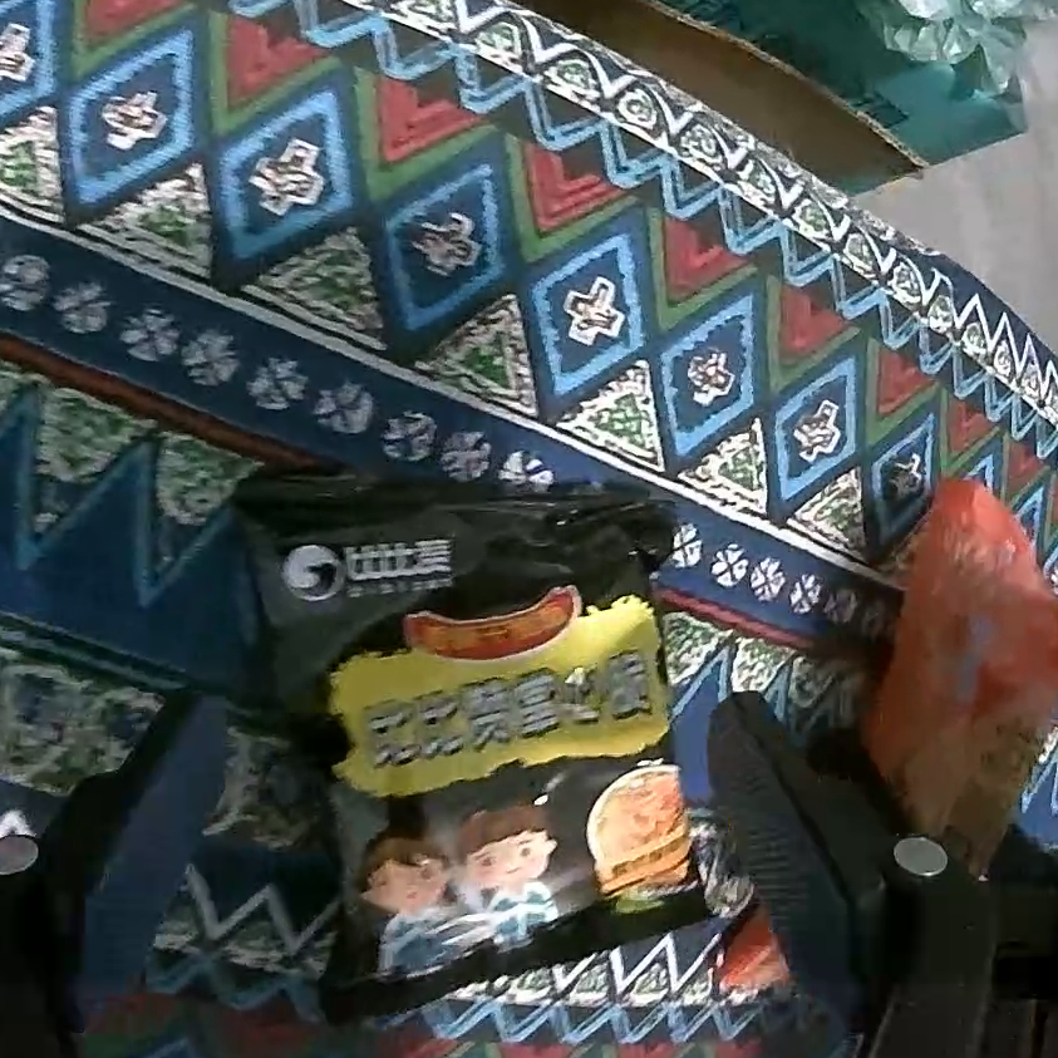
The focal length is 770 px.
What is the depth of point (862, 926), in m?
0.063
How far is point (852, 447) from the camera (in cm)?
18.9
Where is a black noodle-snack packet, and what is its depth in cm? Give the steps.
Pixel: (463, 643)
Endpoints: (315, 745), (665, 684)
Size in pixels = sqrt((665 - 315)**2 + (745 - 684)**2) = 355 px
Real size ~ 6.7 cm
Distance = focal length * real size / size in pixels = 770 * 6.7 / 355 = 14.5 cm
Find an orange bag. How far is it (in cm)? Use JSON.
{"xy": [985, 654], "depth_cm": 15.1}
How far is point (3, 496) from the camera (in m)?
0.127
